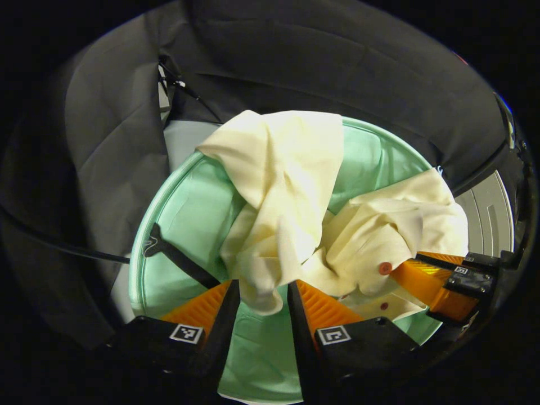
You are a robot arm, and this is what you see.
> What's the camera depth reading for point x=197, y=200 (centimetres)?
13.4 centimetres
> I want to know how far point x=145, y=284 is from the camera. (in centimetres)
9.2 centimetres
> What is the distance between the camera and point x=139, y=152 (centimetres)?
44.2 centimetres
